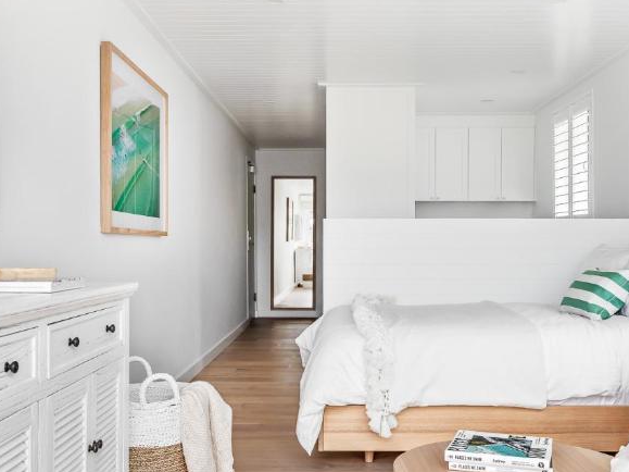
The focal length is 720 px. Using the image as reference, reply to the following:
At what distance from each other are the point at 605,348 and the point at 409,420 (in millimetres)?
983

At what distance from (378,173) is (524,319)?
259 centimetres

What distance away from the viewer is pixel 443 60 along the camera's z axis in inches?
203

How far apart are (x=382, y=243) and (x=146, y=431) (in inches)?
107

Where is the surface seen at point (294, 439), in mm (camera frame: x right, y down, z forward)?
(-103, 1068, 3791)

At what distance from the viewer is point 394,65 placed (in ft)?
17.4

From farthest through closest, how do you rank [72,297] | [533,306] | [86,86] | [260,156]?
[260,156]
[533,306]
[86,86]
[72,297]

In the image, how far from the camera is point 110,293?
219 centimetres

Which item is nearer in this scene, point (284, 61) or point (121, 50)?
point (121, 50)

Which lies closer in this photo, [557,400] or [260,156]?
[557,400]

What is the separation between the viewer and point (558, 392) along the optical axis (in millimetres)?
3343

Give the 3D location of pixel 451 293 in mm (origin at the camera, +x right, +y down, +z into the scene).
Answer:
(948, 394, 4981)

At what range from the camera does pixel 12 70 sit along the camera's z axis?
2.47m

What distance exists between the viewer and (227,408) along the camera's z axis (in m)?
2.82

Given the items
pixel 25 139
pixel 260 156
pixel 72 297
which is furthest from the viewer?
pixel 260 156

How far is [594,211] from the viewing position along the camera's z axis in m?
5.57

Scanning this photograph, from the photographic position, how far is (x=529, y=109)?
22.9 ft

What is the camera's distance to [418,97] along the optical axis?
6405mm

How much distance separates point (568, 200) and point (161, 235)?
362 centimetres

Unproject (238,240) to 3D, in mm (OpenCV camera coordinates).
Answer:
(-862, 53, 8136)

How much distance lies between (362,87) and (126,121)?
2.71 meters

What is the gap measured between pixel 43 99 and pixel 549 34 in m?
3.20

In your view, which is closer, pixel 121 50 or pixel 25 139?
pixel 25 139
